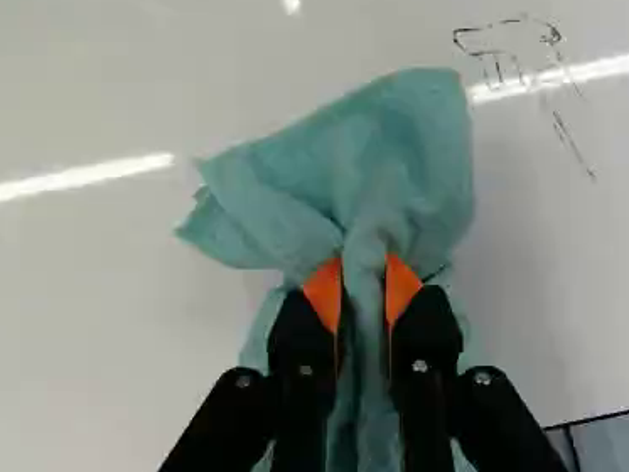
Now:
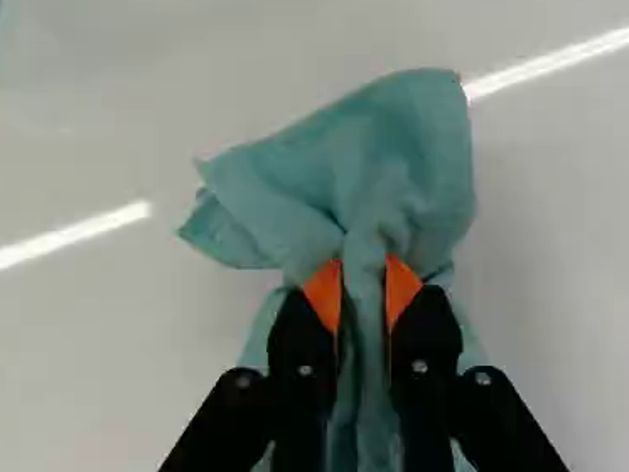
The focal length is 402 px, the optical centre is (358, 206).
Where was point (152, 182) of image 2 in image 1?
[273, 11]
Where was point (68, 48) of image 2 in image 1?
out of view
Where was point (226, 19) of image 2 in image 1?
out of view
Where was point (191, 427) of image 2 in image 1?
on the gripper
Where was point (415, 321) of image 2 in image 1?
on the gripper
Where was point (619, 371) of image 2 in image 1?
out of view
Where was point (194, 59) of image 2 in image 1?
out of view
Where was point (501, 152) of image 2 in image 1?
out of view
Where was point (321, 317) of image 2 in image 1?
on the gripper
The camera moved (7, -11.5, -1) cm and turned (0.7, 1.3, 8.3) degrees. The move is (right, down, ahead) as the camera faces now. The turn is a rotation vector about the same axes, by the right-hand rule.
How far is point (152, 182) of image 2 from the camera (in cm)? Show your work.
In image 1: (273, 11)
Lens distortion: small
Without the rotation = (273, 11) rotated by (-0.7, -1.3, -8.3) degrees = (237, 31)
Parallax in y = 31 - 182 = -151 px
Pixels from centre = 31 - 206 = -175 px
Depth = (focal length * move down - pixels from centre * move ahead) / parallax = (402 * (-11.5) - (-175) * (-1)) / (-151) = (-4623 - 175) / (-151) = -4798 / (-151) = 31.8 cm
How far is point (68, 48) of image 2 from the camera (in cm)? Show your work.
In image 1: out of view, so can't triangulate
Depth by eye ~ 35.1 cm
